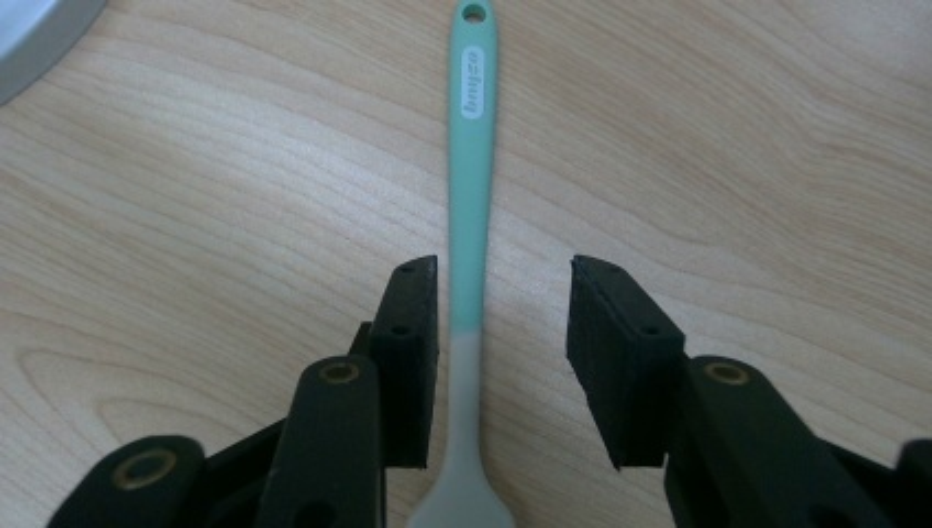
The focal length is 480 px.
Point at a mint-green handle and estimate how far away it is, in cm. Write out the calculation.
Location: (473, 38)
Endpoints: (449, 166), (491, 166)
Span in the image = 491 - 449 = 42 px
True span ≈ 1.3 cm
Distance from the camera = focal length · true span / span in the image = 480 · 1.3 / 42 = 14.9 cm
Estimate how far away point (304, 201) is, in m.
0.150
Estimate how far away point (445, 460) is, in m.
0.138
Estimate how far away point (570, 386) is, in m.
0.144
